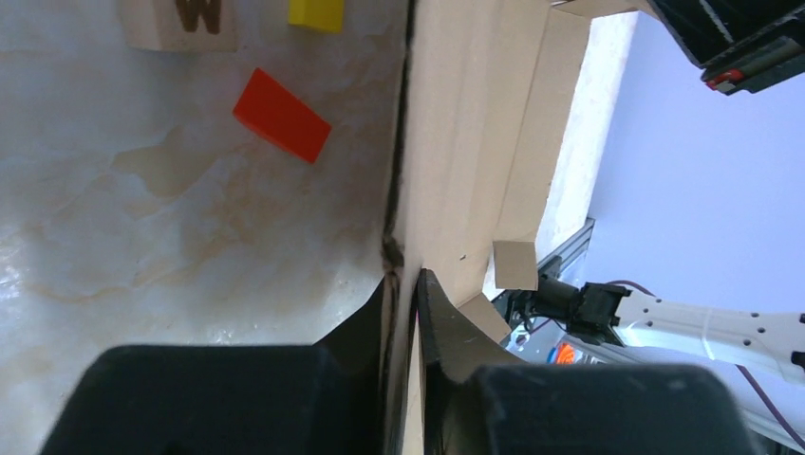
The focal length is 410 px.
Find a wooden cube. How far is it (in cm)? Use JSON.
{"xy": [182, 26], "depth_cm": 14.3}
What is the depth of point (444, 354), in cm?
7.6
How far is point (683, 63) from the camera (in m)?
0.710
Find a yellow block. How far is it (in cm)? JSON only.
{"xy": [308, 18], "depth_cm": 20.5}
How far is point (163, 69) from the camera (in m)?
0.168
